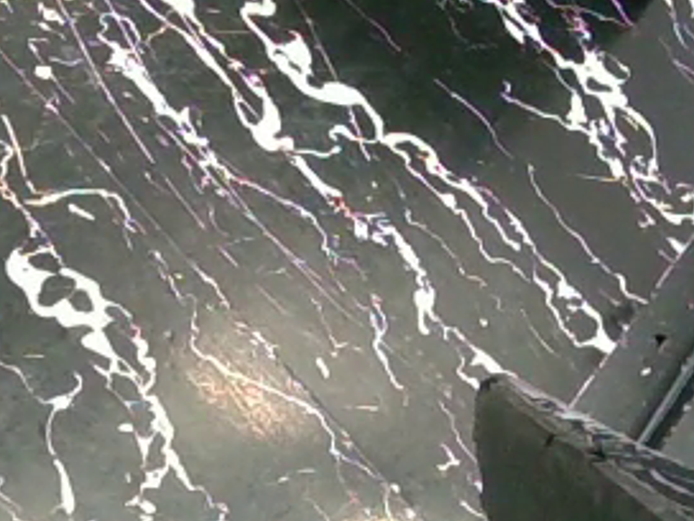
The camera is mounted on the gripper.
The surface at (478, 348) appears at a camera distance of 446 mm.
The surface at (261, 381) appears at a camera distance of 388 mm.
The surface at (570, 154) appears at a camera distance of 527 mm.
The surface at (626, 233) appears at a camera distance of 523 mm.
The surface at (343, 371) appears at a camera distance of 407 mm.
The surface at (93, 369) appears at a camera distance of 355 mm.
